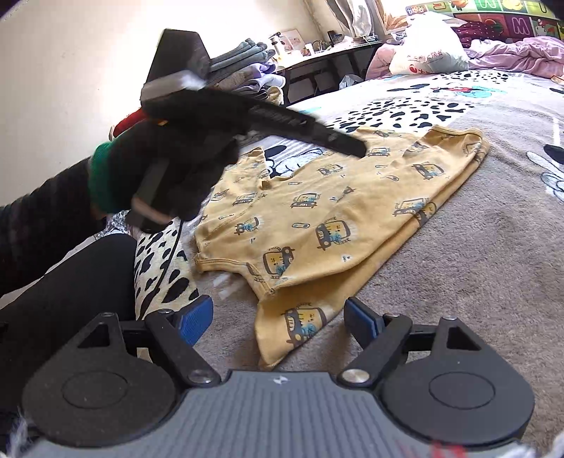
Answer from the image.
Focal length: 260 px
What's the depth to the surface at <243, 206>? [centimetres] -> ~33.2 cm
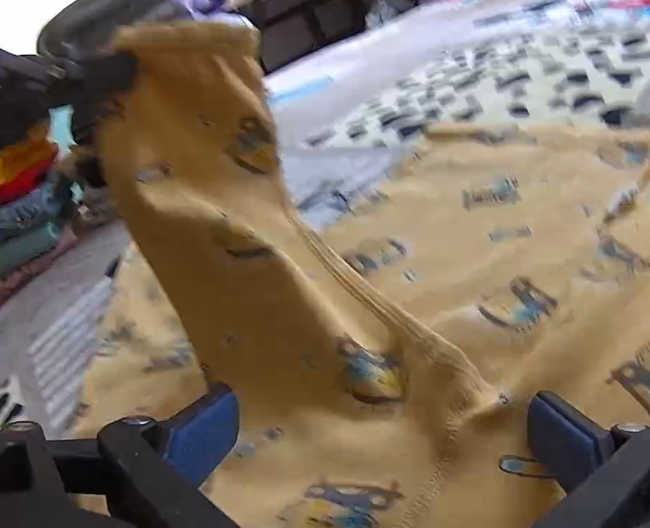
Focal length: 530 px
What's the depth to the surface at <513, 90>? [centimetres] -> ~38.8 cm
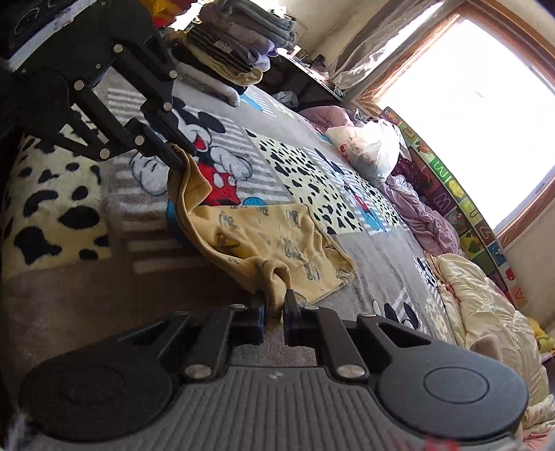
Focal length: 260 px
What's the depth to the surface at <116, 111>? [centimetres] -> ~29.3 cm
